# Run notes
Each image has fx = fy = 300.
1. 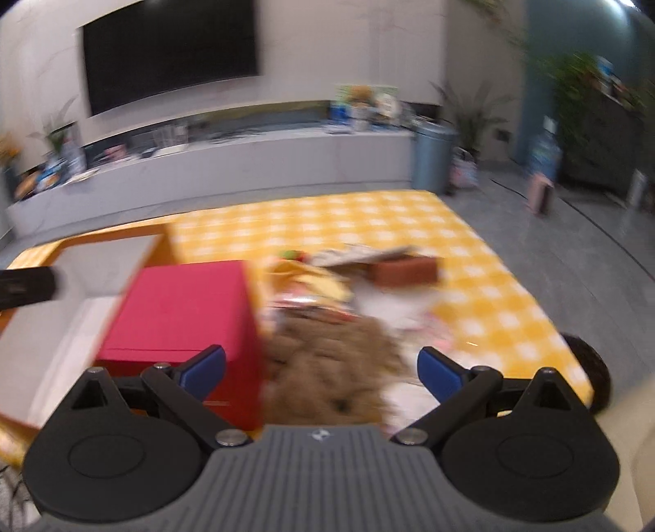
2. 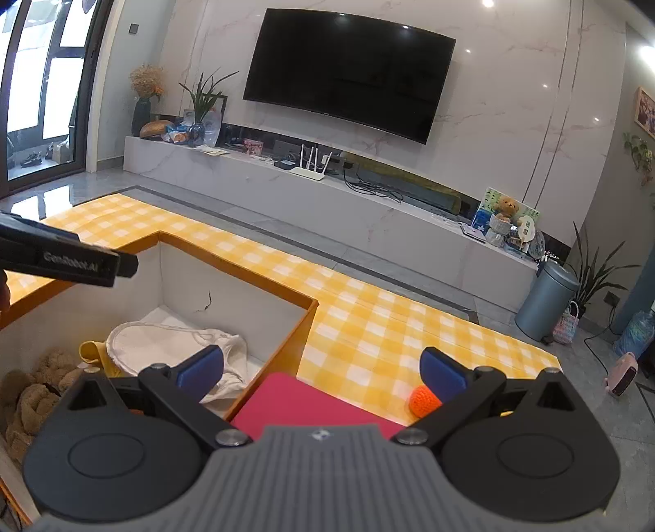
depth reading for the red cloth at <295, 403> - 0.18 metres.
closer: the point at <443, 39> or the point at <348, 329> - The point at <348, 329>.
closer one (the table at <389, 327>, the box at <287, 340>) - The box.
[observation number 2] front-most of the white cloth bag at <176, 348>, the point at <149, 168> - The white cloth bag at <176, 348>.
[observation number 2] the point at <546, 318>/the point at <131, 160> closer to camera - The point at <546, 318>.
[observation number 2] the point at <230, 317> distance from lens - 0.32 metres.
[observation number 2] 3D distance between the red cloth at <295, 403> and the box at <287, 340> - 0.06 metres.
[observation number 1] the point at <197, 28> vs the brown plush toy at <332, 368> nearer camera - The brown plush toy at <332, 368>.
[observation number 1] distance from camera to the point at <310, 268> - 0.35 metres.
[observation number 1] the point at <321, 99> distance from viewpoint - 1.65 metres.
